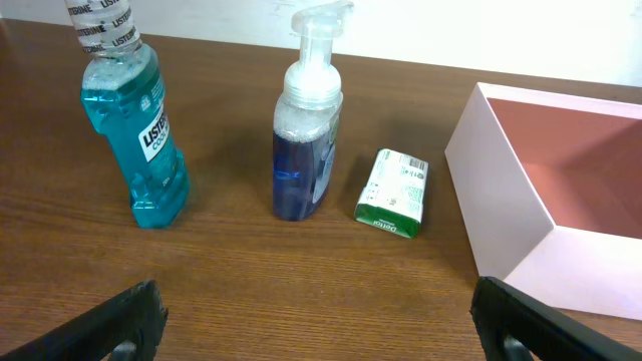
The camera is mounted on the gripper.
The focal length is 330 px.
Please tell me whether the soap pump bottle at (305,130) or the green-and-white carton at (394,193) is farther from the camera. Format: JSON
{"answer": "green-and-white carton"}

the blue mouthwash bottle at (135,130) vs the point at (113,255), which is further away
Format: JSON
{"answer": "point at (113,255)"}

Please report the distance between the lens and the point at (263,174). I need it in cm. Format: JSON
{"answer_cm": 33.8}

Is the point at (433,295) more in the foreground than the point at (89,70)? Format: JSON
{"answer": false}

